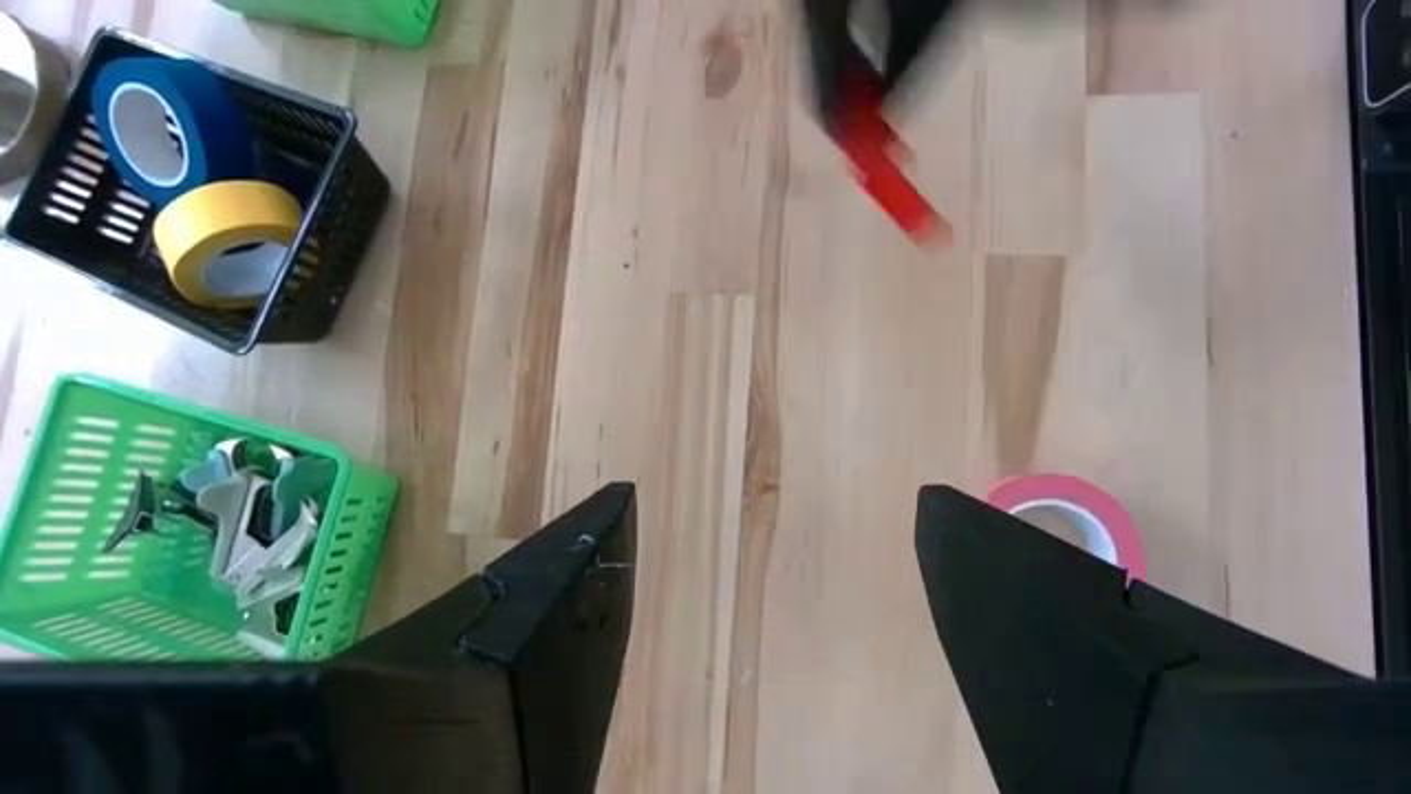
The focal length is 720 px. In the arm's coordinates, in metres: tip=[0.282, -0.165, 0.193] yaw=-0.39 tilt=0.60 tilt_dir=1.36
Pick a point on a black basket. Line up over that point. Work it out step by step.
Black basket: pixel (80, 219)
Where the gripper would land: (794, 559)
Error right in the picture ≈ -0.342 m
Error up in the picture ≈ 0.163 m
Picture right, in the arm's axes = (cos(yaw), sin(yaw)) = (cos(-0.39), sin(-0.39)) = (0.925, -0.380)
Picture up, in the arm's axes = (-sin(yaw), cos(yaw)) = (0.380, 0.925)
Move = error right × picture right + error up × picture up = -0.342 × (0.925, -0.380) + 0.163 × (0.380, 0.925) = (-0.254, 0.281) m
Target = tip + move = (0.282, -0.165) + (-0.254, 0.281) = (0.028, 0.116) m
Length of the move = √((-0.254)² + 0.281²) = 0.379 m
Lined up to begin with (within 0.02 m)? 0.379 ≥ 0.02, so no
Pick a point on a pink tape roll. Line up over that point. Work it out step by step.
Pink tape roll: pixel (1030, 495)
Where the gripper would land: (794, 559)
Error right in the picture ≈ 0.085 m
Error up in the picture ≈ 0.021 m
Picture right, in the arm's axes = (cos(yaw), sin(yaw)) = (cos(-0.39), sin(-0.39)) = (0.925, -0.380)
Picture up, in the arm's axes = (-sin(yaw), cos(yaw)) = (0.380, 0.925)
Move = error right × picture right + error up × picture up = 0.085 × (0.925, -0.380) + 0.021 × (0.380, 0.925) = (0.087, -0.013) m
Target = tip + move = (0.282, -0.165) + (0.087, -0.013) = (0.369, -0.178) m
Length of the move = √(0.087² + (-0.013)²) = 0.088 m
Lined up to begin with (within 0.02 m)? 0.088 ≥ 0.02, so no
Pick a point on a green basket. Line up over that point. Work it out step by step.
Green basket: pixel (124, 605)
Where the gripper would land: (794, 559)
Error right in the picture ≈ -0.311 m
Error up in the picture ≈ -0.020 m
Picture right, in the arm's axes = (cos(yaw), sin(yaw)) = (cos(-0.39), sin(-0.39)) = (0.925, -0.380)
Picture up, in the arm's axes = (-sin(yaw), cos(yaw)) = (0.380, 0.925)
Move = error right × picture right + error up × picture up = -0.311 × (0.925, -0.380) + (-0.020) × (0.380, 0.925) = (-0.295, 0.100) m
Target = tip + move = (0.282, -0.165) + (-0.295, 0.100) = (-0.013, -0.065) m
Length of the move = √((-0.295)² + 0.100²) = 0.311 m
Lined up to begin with (within 0.02 m)? 0.311 ≥ 0.02, so no
